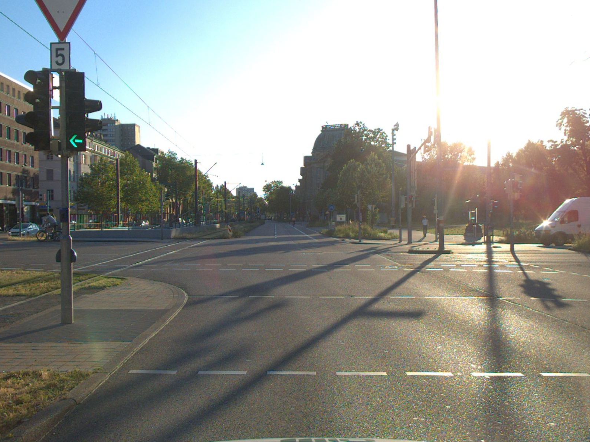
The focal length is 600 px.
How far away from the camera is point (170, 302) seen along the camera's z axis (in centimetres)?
1083

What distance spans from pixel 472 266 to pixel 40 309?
1372 centimetres

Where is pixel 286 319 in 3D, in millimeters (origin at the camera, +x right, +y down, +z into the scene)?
(-125, 1436, 9061)

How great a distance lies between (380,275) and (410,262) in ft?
15.4

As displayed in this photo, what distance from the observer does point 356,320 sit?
29.9 ft

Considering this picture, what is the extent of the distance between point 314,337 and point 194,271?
1024cm

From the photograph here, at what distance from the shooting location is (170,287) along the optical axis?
12992 mm

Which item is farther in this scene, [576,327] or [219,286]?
[219,286]

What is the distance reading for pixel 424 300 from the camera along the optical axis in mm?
11291

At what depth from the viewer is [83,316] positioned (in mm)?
9194

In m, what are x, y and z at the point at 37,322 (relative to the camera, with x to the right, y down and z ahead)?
(-3.80, 1.43, 8.80)

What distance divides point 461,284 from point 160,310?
742 centimetres

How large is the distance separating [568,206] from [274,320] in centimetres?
3074

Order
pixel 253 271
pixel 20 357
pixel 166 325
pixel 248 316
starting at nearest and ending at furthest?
pixel 20 357 < pixel 166 325 < pixel 248 316 < pixel 253 271

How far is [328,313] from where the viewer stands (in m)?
9.73

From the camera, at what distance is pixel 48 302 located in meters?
10.9

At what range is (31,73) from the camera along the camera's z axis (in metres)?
8.43

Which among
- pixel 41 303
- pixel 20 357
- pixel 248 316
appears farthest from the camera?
pixel 41 303

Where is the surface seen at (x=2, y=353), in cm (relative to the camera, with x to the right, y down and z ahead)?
(-333, 144, 679)

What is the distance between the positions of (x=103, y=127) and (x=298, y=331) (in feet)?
13.2

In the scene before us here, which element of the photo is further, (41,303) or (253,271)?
(253,271)

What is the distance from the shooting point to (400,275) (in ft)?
53.0

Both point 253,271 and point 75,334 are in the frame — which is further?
point 253,271
